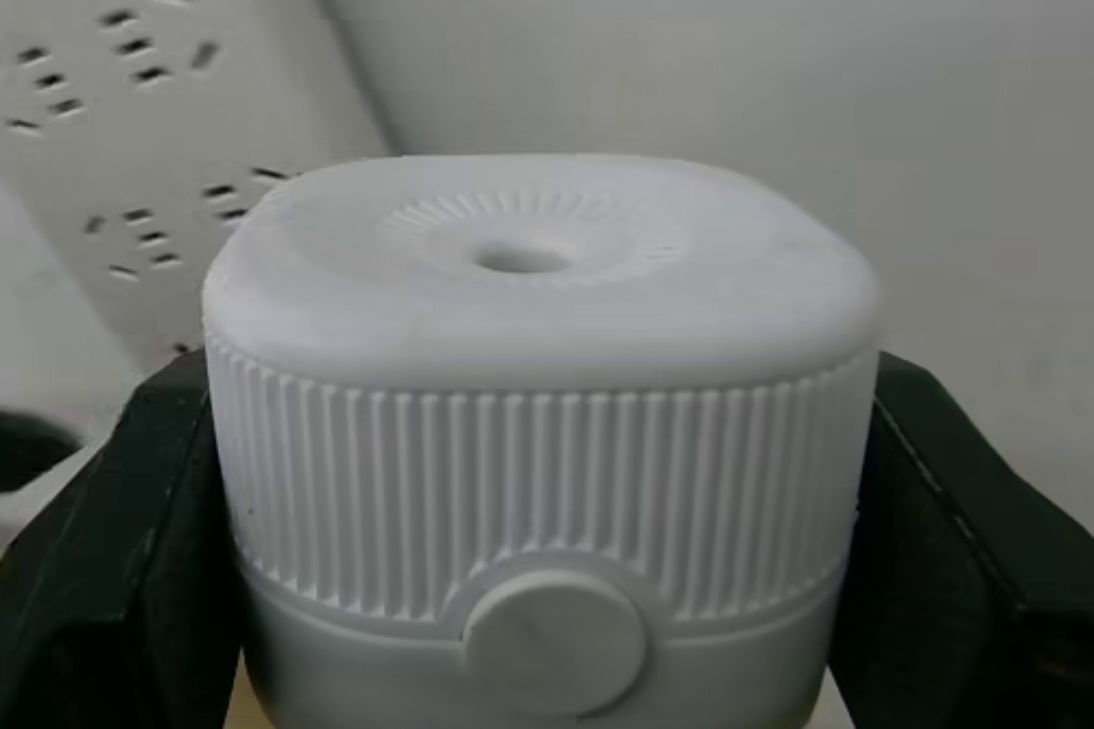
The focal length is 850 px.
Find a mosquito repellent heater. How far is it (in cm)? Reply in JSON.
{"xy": [540, 400], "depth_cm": 5.7}
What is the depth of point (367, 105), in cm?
19.7
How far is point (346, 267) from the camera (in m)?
0.066
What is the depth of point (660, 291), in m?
0.063
